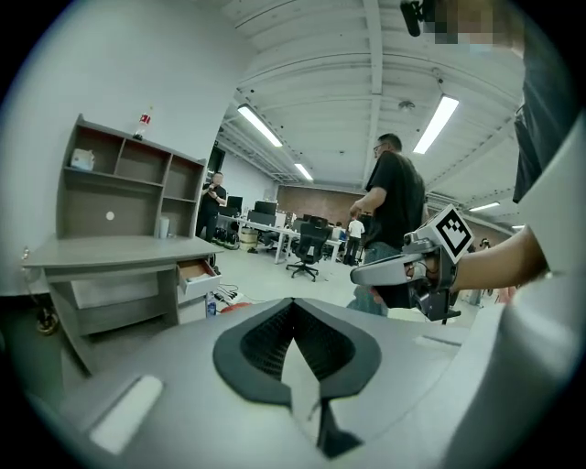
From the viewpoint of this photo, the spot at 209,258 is 78.9 cm away.
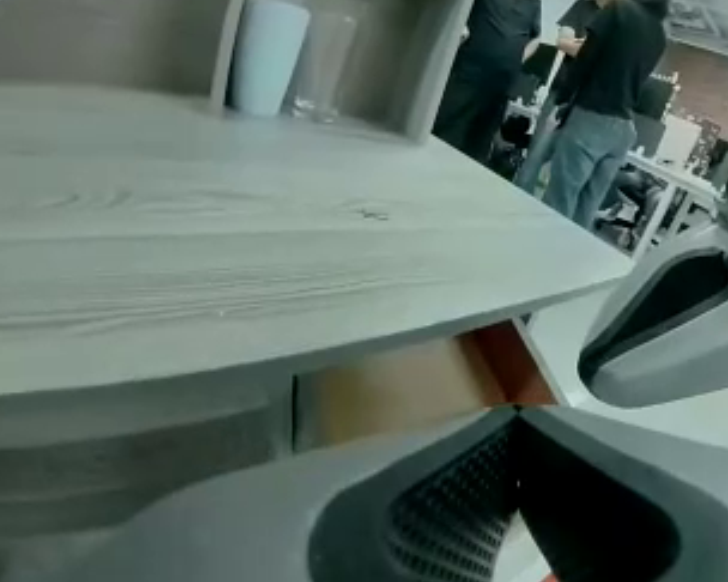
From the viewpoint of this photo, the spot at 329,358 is 15.2 cm away.
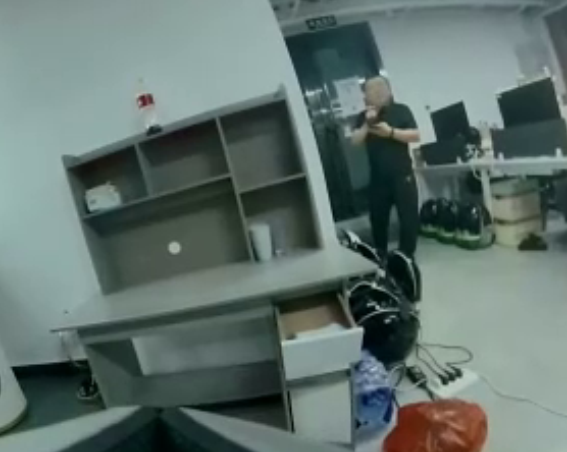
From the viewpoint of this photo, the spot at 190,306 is 80.0 cm away.
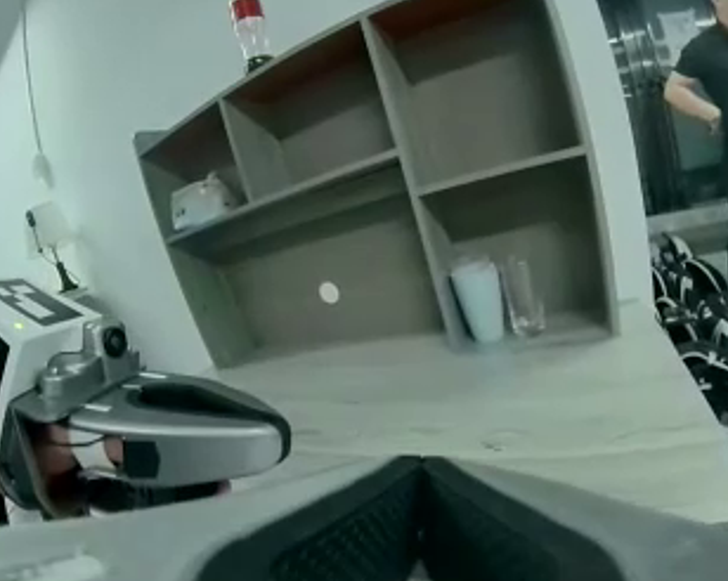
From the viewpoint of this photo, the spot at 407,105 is 54.6 cm away.
